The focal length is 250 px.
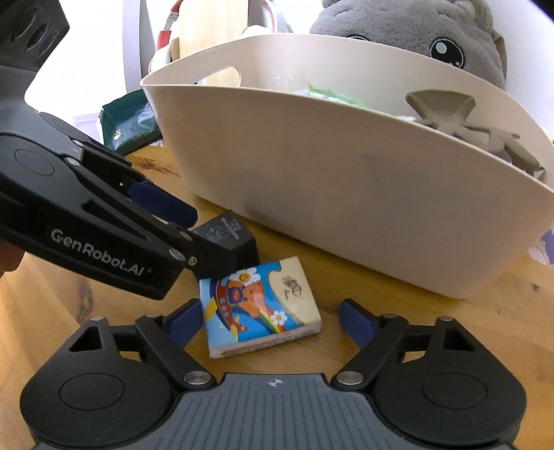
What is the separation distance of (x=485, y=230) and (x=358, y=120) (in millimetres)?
88

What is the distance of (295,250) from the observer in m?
0.202

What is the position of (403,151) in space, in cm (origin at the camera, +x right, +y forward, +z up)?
(5.8, 10.0, 4.0)

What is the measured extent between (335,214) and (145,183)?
0.128 metres

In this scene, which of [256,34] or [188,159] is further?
[256,34]

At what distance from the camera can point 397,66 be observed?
21.3 cm

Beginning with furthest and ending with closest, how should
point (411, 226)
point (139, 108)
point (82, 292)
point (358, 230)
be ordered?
point (139, 108)
point (82, 292)
point (358, 230)
point (411, 226)

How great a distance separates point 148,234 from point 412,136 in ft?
0.387

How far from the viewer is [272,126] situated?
12.7cm

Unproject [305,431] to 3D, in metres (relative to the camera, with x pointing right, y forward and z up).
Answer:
(0.006, 0.040, -0.037)

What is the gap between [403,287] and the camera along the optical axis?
0.175 m

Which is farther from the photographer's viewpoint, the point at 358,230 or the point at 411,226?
the point at 358,230

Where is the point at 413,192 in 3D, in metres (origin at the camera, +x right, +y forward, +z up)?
(0.069, 0.114, 0.024)

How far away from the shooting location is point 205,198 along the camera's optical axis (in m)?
0.236

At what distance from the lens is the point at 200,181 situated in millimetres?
216

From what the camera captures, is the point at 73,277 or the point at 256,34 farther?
the point at 256,34

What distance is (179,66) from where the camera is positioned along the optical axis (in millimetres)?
193

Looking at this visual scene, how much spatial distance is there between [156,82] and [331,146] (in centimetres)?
16.5

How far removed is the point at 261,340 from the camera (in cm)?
13.8

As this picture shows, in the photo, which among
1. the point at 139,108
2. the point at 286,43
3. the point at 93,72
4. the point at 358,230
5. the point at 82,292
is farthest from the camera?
the point at 93,72

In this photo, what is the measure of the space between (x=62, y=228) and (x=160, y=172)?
23.4 centimetres

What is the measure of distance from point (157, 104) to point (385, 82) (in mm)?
240

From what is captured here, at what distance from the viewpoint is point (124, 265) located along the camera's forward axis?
3.50 inches
